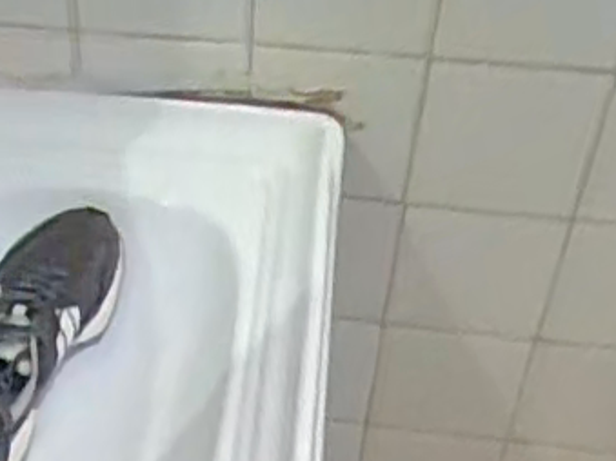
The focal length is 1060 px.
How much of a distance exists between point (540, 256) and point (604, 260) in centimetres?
5.7

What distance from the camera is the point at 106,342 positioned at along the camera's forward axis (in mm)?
909

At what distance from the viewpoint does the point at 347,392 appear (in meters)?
1.18

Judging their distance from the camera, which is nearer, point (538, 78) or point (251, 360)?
point (251, 360)

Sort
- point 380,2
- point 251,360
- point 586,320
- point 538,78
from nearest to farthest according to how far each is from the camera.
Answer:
1. point 251,360
2. point 380,2
3. point 538,78
4. point 586,320

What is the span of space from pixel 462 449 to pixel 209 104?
533 millimetres

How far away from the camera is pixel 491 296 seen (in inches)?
43.34

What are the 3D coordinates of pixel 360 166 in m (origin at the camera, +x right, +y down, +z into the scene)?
(0.048, -0.060, 1.004)

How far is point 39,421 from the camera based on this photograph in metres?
0.86

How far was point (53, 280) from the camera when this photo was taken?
0.86 metres

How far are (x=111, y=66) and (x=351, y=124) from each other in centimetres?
22.6

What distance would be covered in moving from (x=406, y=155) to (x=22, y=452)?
1.450ft

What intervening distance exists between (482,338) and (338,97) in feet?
1.08

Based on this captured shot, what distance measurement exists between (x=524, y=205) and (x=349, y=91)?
21.3 cm

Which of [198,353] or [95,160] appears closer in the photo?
[198,353]

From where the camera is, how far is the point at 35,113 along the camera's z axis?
1004 millimetres

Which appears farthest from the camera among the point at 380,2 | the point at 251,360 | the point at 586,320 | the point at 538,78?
the point at 586,320

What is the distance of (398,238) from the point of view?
106.3 centimetres

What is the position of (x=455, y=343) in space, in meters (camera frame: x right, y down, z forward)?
(0.152, 0.119, 1.133)

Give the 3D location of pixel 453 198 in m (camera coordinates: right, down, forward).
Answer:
(0.136, -0.030, 1.037)

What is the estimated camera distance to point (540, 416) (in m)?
1.22

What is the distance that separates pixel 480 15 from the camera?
93.0 cm
